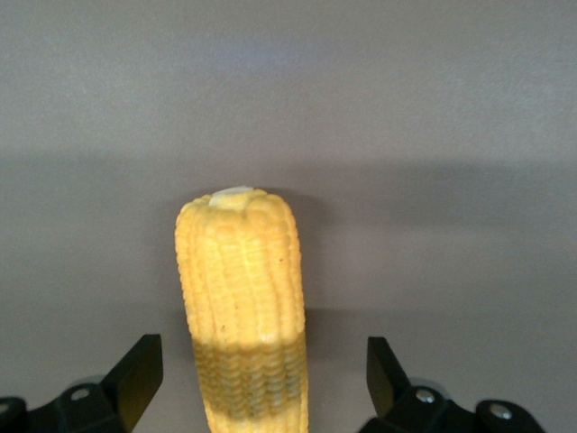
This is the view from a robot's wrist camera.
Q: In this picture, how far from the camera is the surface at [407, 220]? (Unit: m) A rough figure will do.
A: around 0.16 meters
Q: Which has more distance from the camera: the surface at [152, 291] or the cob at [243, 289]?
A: the surface at [152, 291]
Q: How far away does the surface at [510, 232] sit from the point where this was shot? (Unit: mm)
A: around 164 millimeters
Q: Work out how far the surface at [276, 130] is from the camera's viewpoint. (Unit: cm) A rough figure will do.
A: around 16 centimeters
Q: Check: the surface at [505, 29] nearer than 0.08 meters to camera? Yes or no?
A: no
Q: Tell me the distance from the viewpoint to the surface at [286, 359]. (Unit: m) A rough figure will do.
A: around 0.14 meters
